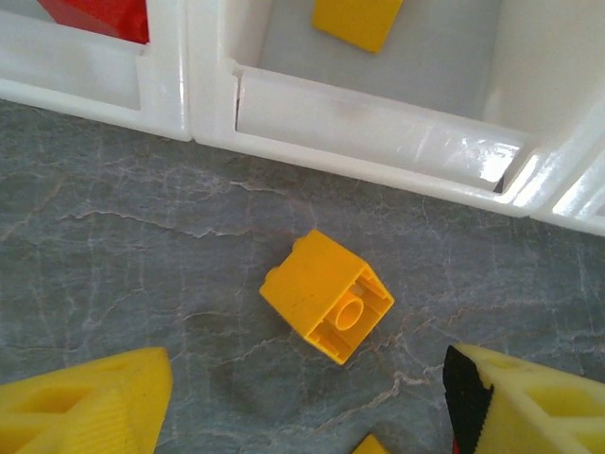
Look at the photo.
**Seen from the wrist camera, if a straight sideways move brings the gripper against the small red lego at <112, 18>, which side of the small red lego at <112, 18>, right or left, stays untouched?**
left

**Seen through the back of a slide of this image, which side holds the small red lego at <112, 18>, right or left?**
right

